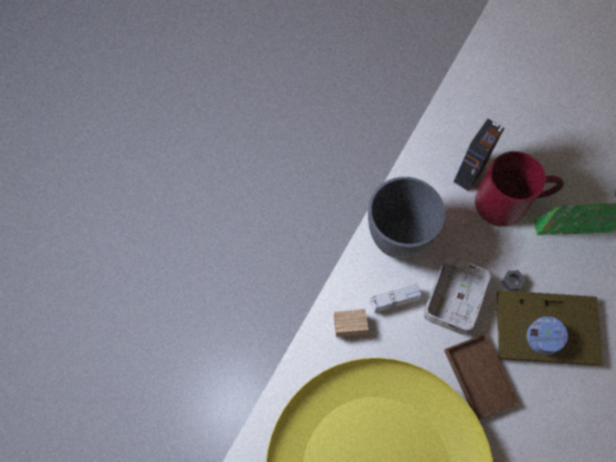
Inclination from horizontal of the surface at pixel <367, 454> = 0 deg
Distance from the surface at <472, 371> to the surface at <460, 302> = 94 millimeters
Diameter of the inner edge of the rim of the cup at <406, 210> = 91 millimeters
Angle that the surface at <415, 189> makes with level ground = 85 deg
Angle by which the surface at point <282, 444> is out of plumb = 59 deg
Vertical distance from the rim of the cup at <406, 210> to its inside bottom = 88 millimeters
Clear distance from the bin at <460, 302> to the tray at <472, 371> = 9 millimeters
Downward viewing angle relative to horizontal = 68 deg
